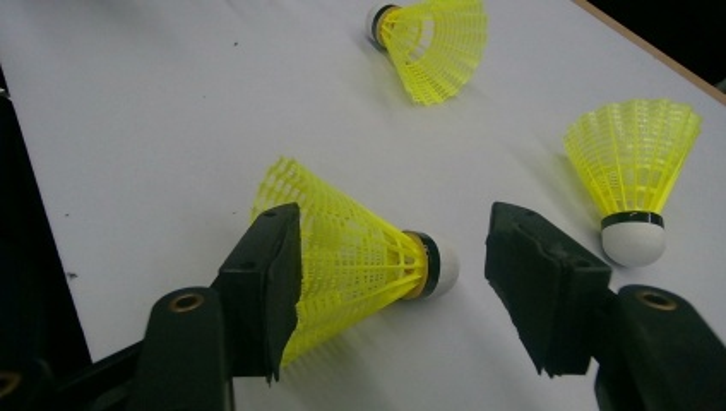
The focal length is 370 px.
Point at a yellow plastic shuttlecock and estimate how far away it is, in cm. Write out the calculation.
Location: (630, 139)
Edges: (602, 235), (642, 100)
Span in pixels = sqrt((642 - 602)**2 + (235 - 100)**2) = 141 px
Actual span ~ 7.2 cm
Distance from the camera = focal length * actual span / span in pixels = 370 * 7.2 / 141 = 18.9 cm
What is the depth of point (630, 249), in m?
0.181
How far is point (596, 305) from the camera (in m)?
0.069
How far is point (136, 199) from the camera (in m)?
0.153
